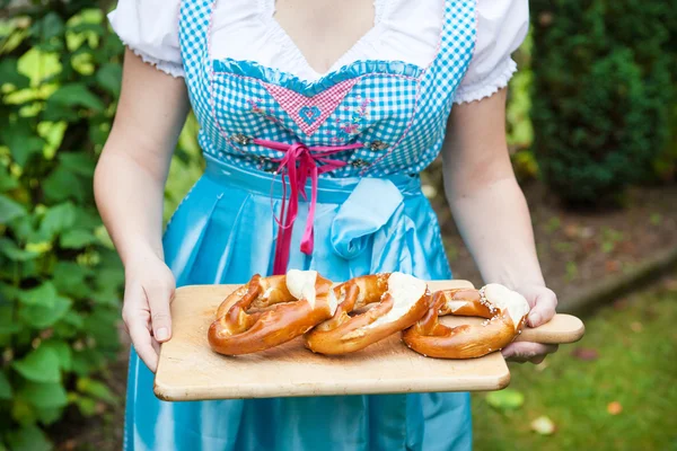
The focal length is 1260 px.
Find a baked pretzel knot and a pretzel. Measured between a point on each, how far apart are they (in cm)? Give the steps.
Baked pretzel knot: at (271, 311), depth ≈ 135.8 cm
Pretzel: at (468, 336), depth ≈ 135.8 cm
Difference in the image plane ≈ 21.5 cm
Depth difference = 135.8 − 135.8 = 0.0 cm
Distance = √(difference in the image plane² + depth difference²) = √(21.5² + 0.0²) = 21.5 cm
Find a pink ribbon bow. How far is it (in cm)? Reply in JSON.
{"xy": [297, 182], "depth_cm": 151.6}
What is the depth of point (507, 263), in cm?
155.0
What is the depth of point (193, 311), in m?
1.431
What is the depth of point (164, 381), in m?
1.284
